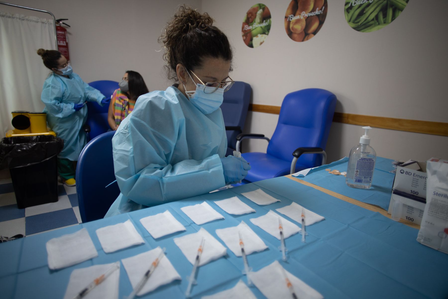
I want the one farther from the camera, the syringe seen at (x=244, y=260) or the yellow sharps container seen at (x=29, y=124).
That's the yellow sharps container.
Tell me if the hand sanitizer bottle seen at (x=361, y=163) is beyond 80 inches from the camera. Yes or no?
no
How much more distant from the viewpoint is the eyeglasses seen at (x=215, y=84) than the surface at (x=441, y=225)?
Just about 12.0 inches.
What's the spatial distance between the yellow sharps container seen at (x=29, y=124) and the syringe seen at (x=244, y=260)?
Roughly 77.9 inches.
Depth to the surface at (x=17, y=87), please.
Roughly 80.3 inches.
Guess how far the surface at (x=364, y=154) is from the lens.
35.4 inches.
